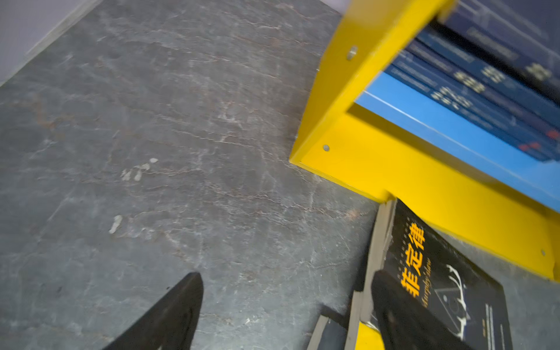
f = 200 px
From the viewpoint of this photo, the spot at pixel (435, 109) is 6.2 inches away.
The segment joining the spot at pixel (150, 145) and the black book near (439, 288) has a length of 15.1 inches.
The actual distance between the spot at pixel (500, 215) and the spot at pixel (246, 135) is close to 17.5 inches.
